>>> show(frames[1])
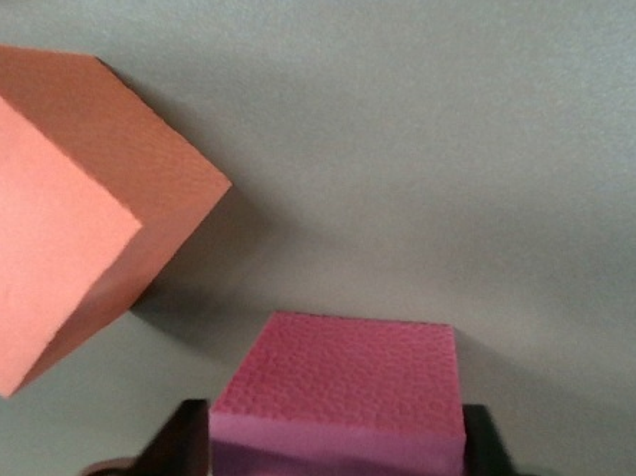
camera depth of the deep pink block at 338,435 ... 12.6 centimeters
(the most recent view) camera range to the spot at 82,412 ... 21.3 centimeters
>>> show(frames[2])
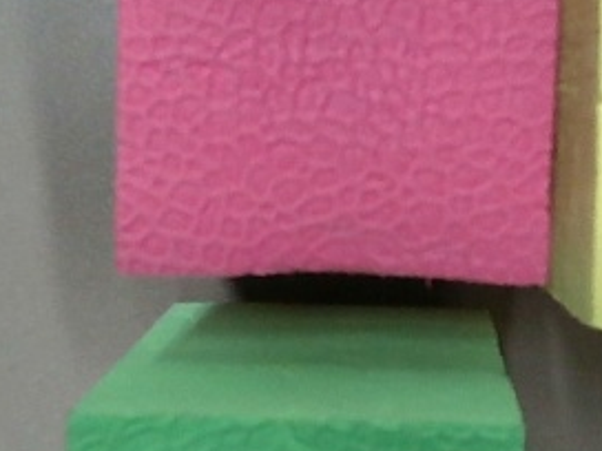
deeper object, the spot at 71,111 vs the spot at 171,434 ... the spot at 71,111
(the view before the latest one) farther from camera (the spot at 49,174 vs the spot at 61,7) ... the spot at 61,7
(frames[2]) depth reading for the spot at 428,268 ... 11.8 centimeters
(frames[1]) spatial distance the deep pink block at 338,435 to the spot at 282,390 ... 2.0 centimeters
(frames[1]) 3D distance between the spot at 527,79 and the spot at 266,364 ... 10.9 centimeters
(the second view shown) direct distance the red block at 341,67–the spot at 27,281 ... 9.7 centimeters
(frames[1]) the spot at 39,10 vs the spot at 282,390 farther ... the spot at 39,10
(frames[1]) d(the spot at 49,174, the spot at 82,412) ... 12.2 centimeters
